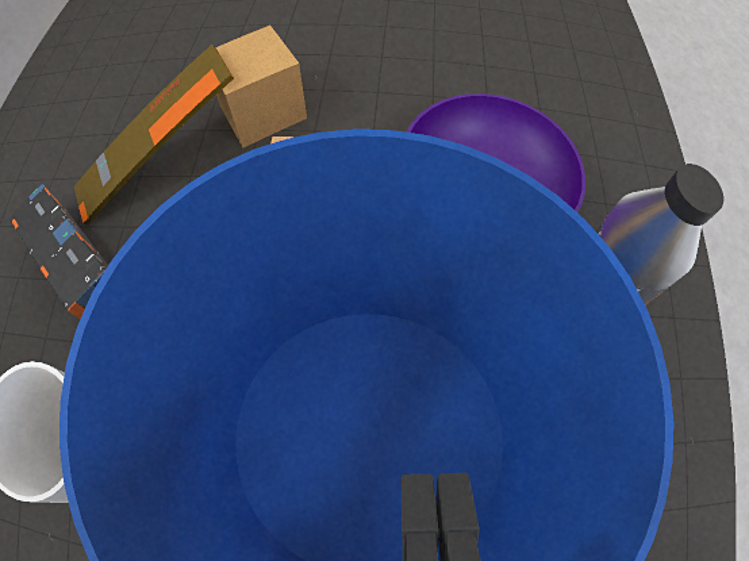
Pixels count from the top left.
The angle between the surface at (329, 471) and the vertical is 90°.
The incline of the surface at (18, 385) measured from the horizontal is 90°.
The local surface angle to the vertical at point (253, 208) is 9°.
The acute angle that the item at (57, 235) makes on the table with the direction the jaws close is 42°.
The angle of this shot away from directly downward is 23°.
